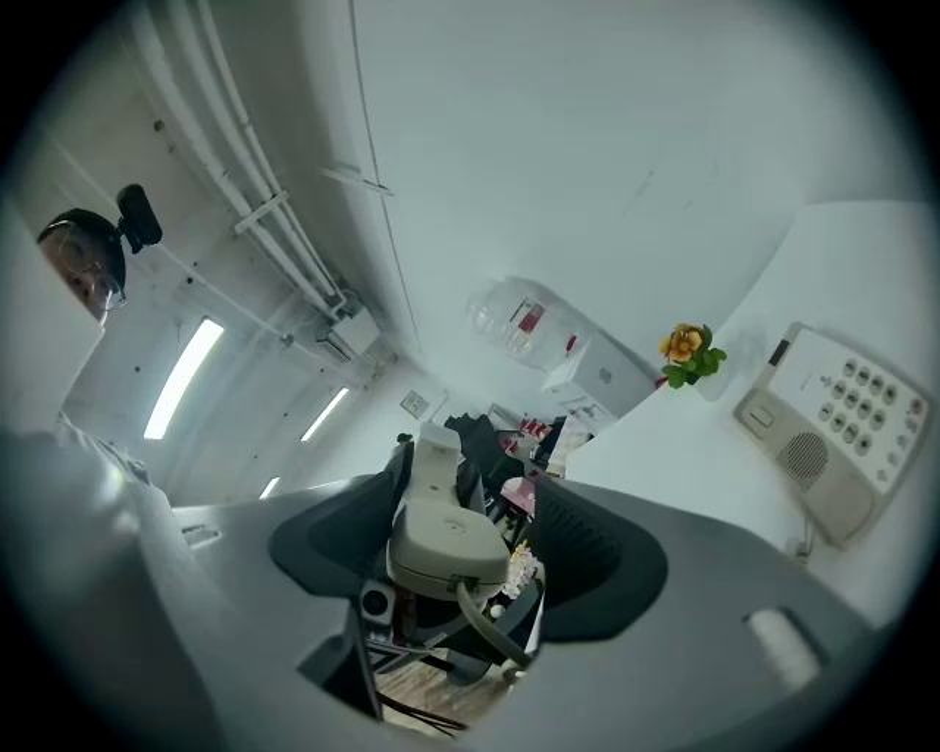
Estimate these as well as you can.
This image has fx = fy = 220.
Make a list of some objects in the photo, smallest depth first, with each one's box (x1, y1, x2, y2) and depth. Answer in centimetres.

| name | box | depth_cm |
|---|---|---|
| white box | [542, 333, 655, 435] | 79.8 |
| clear plastic bottle | [467, 278, 589, 372] | 88.4 |
| white box | [332, 307, 380, 355] | 298.4 |

